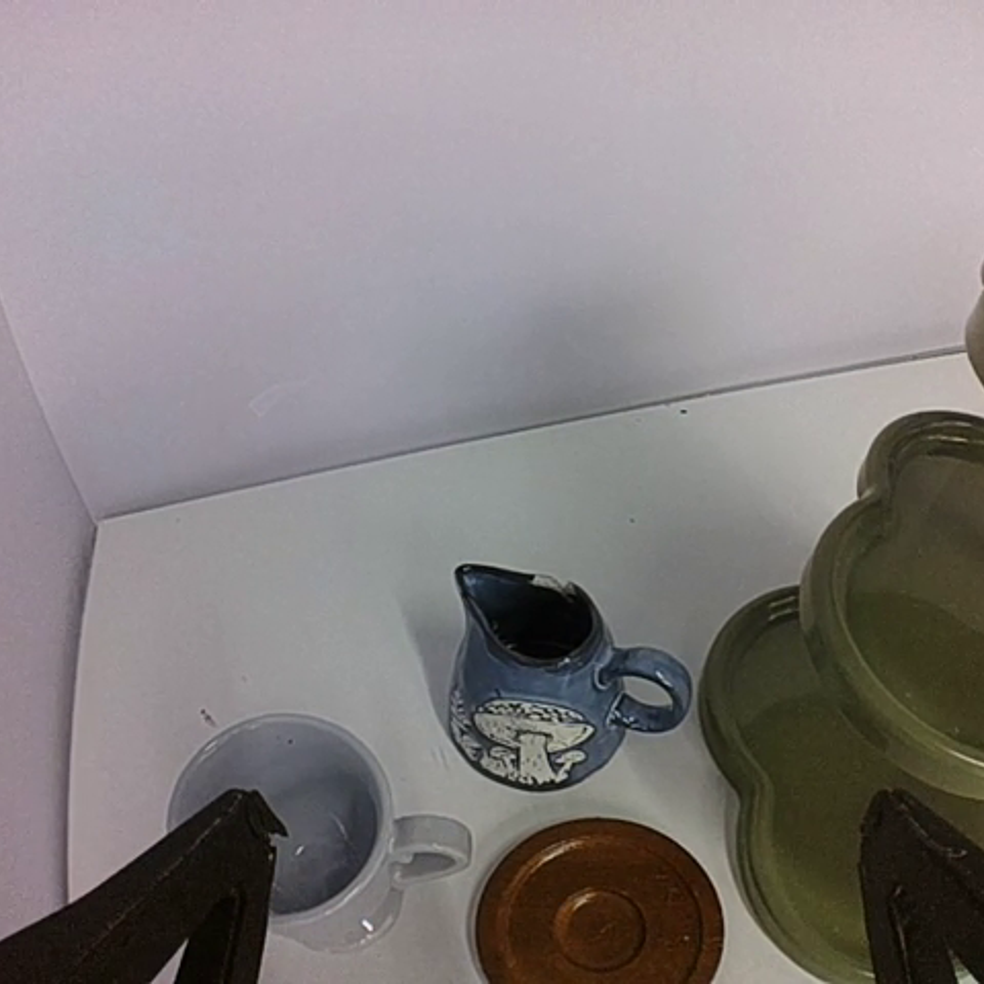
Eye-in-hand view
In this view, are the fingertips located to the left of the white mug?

No

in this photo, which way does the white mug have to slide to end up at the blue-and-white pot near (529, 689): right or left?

right

